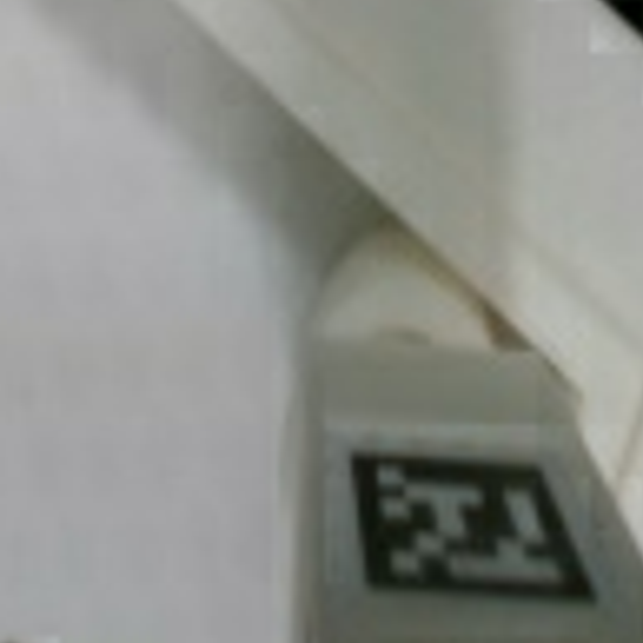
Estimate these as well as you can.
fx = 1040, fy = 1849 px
- Depth reading at pixel (434, 427) in centimetres? Digits only.
= 11.6
- How far do you reckon pixel (394, 487) is from pixel (513, 308) in centimetres? Digits only.
= 4.1
- For this image, determine the depth of pixel (228, 215). Use centimetres. Digits only.
= 16.8
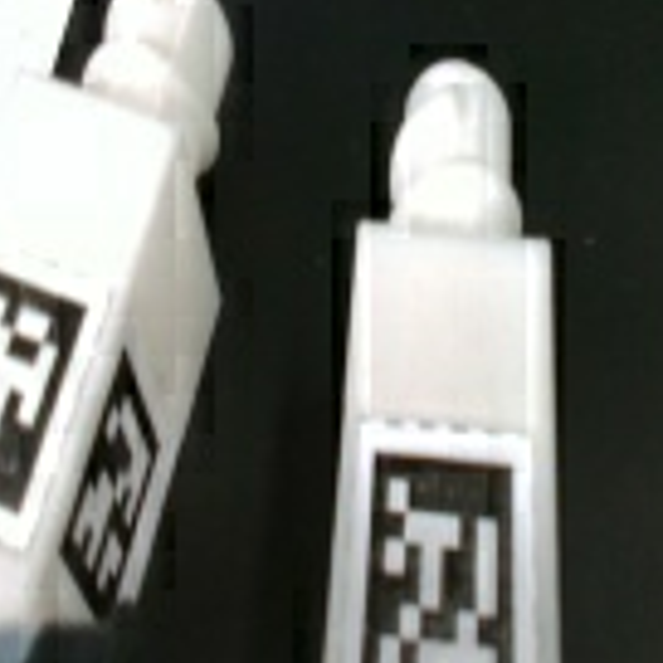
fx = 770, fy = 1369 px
- Depth reading at pixel (377, 626) in centimetres? Digits only.
= 10.1
- How far do you reckon pixel (538, 563) is from pixel (138, 460) in centimetres? Digits only.
= 6.6
- For this image, determine the depth of pixel (489, 363). Use centimetres. Digits only.
= 11.1
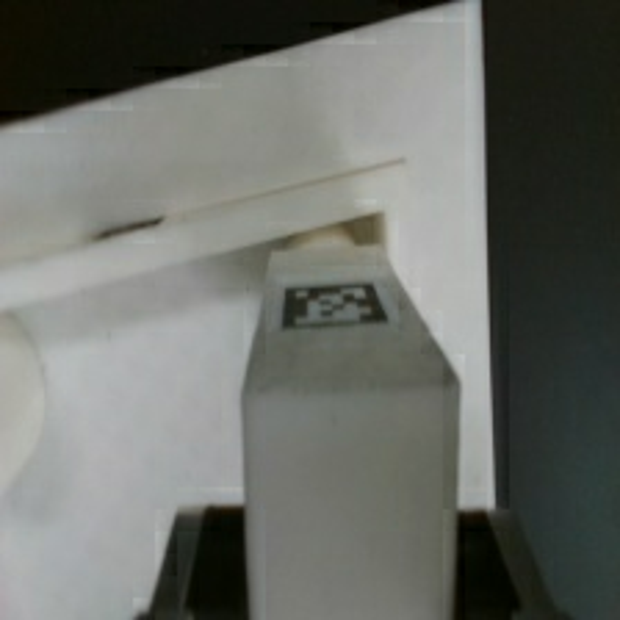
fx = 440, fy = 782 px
- Depth reading at pixel (48, 325) in centimetres? Digits only.
= 15.2
- How far do you reckon pixel (23, 543) is from pixel (510, 211) in centimetres? Digits only.
= 19.1
- For this image, determine the depth of pixel (510, 211). Use centimetres. Digits only.
= 14.1
